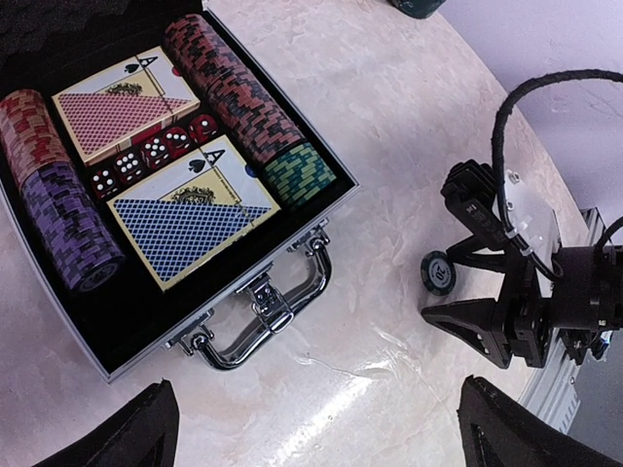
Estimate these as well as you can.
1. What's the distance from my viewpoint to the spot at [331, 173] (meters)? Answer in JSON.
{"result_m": 0.224}
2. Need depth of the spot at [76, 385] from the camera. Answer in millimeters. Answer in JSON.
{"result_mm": 161}
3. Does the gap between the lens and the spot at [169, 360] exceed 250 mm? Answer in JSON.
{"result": false}
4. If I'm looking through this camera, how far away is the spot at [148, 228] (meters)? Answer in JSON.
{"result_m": 0.183}
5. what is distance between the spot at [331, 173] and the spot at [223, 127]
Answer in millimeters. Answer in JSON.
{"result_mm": 82}
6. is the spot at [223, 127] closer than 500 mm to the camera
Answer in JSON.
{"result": true}
